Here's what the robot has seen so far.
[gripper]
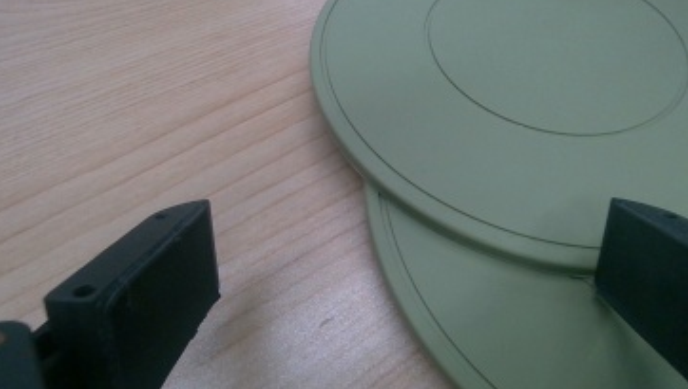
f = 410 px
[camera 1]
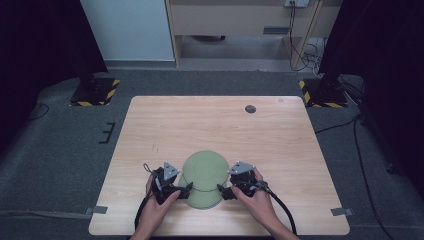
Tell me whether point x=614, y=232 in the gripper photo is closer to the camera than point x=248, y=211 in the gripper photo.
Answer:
Yes.
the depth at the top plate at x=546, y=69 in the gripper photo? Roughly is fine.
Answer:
127 millimeters.
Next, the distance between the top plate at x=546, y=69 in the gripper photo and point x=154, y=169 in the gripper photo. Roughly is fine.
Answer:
129 millimeters.
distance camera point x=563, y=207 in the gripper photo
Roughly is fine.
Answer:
97 millimeters.
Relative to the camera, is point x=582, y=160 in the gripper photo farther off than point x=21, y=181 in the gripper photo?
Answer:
No.
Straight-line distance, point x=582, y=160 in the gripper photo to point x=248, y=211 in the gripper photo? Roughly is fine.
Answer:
95 millimeters.
